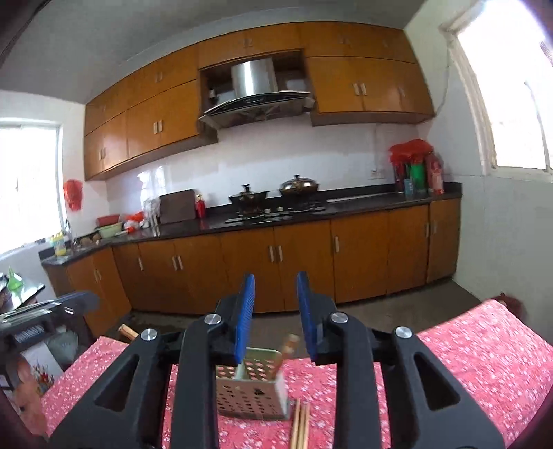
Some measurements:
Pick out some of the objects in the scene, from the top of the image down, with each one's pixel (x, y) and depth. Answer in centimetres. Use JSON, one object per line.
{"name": "stainless steel range hood", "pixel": [259, 98], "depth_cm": 135.7}
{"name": "red plastic bag", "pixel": [415, 151], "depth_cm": 152.8}
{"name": "red bottle", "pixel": [434, 170], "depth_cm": 134.9}
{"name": "green bottle", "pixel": [418, 170], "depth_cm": 154.8}
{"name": "black wok with lid", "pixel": [298, 186], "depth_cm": 153.5}
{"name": "black wok with lid", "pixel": [247, 199], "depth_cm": 154.8}
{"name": "red bottle", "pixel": [200, 204], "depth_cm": 192.3}
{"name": "dark cutting board", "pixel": [179, 206], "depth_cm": 195.9}
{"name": "gas stove", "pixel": [278, 213], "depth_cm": 151.7}
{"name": "perforated plastic basket", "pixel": [246, 391], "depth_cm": 22.9}

